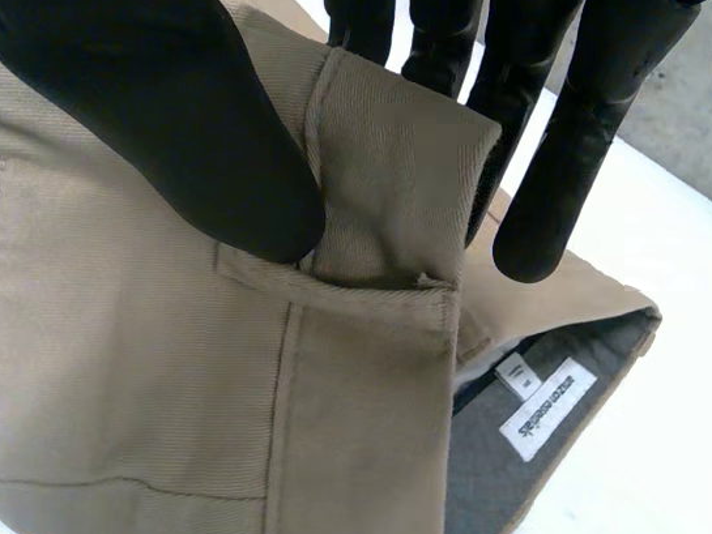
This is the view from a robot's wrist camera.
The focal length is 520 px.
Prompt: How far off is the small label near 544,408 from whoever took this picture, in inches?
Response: 9.1 inches from the camera.

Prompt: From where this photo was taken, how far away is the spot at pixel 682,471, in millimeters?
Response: Close to 241 millimeters.

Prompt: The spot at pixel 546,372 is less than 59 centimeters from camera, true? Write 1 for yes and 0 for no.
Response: 1

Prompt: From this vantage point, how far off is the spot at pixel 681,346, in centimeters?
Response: Approximately 31.8 centimeters.

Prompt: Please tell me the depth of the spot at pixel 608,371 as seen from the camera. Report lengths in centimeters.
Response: 25.5 centimeters from the camera.

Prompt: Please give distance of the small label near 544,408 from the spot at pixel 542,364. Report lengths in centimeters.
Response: 2.3 centimeters or so.

